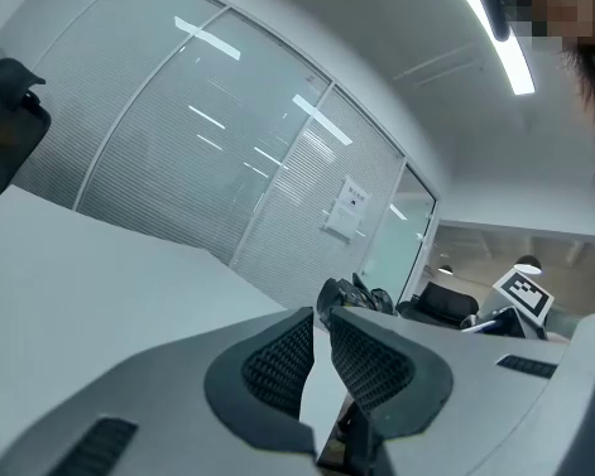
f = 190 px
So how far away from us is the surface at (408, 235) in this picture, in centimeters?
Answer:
Close to 202.9 cm.
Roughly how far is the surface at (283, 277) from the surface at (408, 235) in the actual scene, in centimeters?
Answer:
Best guess: 156.5 cm.
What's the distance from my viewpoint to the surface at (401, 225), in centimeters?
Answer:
The depth is 193.0 cm.
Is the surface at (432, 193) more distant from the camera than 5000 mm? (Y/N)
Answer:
N.
